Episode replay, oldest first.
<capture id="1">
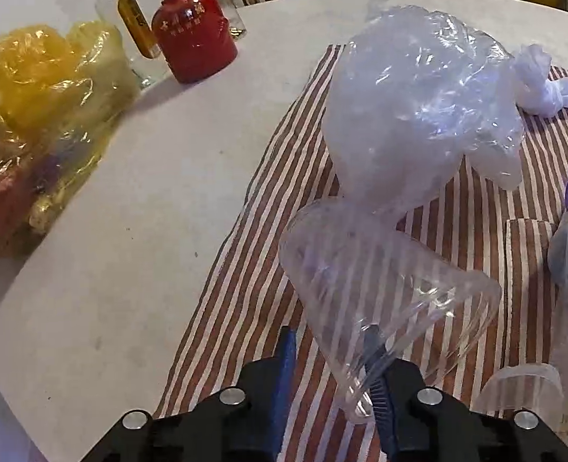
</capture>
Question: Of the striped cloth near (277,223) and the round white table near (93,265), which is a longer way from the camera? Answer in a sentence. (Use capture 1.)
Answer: Between the striped cloth near (277,223) and the round white table near (93,265), the more distant from the lens is the round white table.

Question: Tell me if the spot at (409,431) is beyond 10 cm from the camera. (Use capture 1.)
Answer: no

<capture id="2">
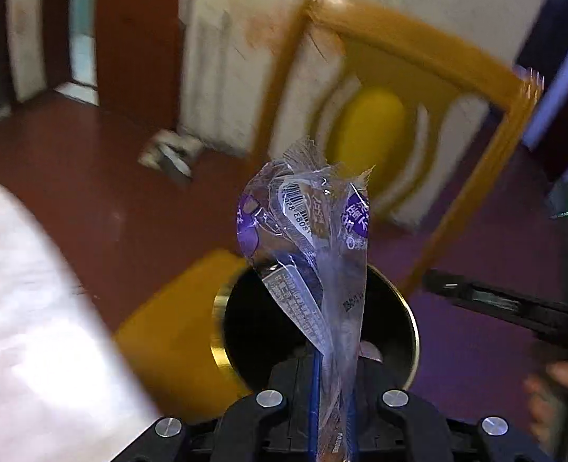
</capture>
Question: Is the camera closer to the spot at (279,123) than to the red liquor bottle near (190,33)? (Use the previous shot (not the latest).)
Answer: yes

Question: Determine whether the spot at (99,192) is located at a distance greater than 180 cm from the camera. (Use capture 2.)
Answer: no

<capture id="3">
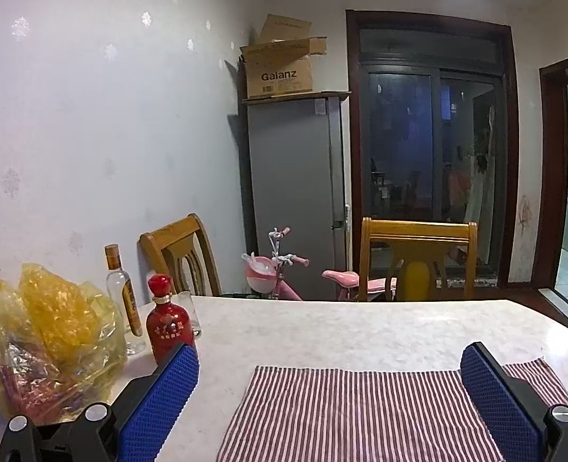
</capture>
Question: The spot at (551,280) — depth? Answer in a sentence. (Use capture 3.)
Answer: The z-distance from the camera to the spot at (551,280) is 236.2 cm.

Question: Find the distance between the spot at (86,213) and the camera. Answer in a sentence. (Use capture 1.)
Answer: The spot at (86,213) lies at roughly 31.9 cm from the camera.

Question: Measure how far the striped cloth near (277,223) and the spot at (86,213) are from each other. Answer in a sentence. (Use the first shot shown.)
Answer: As the crow flies, the striped cloth near (277,223) to the spot at (86,213) is 24.5 cm.

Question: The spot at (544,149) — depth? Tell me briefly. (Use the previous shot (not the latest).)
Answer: The spot at (544,149) is at a depth of 246.3 cm.

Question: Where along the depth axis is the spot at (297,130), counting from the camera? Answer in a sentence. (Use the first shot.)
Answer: The distance from the camera to the spot at (297,130) is 26.9 cm.

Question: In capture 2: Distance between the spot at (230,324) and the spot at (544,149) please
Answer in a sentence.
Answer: The spot at (230,324) and the spot at (544,149) are 355.2 cm apart.

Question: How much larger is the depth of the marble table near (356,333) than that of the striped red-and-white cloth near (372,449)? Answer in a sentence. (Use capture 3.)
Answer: Seen from the camera, the marble table near (356,333) lies further off than the striped red-and-white cloth near (372,449) by about 34.1 cm.

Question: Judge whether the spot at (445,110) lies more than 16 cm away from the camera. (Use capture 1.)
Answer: no

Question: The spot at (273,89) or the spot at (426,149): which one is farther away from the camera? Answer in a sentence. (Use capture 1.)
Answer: For the spot at (273,89) versus the spot at (426,149), the deeper object is the spot at (273,89).

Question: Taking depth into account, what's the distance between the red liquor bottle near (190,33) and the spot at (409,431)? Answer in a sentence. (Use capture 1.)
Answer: The distance from the red liquor bottle near (190,33) to the spot at (409,431) is 44.9 cm.

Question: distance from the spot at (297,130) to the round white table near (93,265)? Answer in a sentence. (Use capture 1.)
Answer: Measured point to point, the spot at (297,130) and the round white table near (93,265) are 22.0 cm apart.

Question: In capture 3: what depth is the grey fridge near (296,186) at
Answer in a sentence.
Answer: The grey fridge near (296,186) has a depth from the camera of 199.7 cm.

